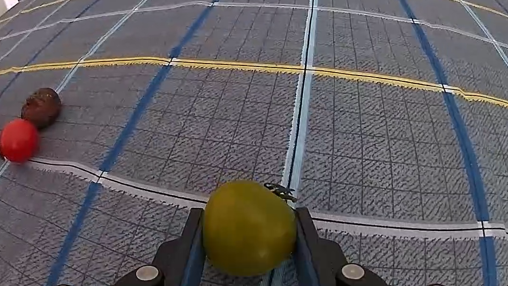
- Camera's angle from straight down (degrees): 40
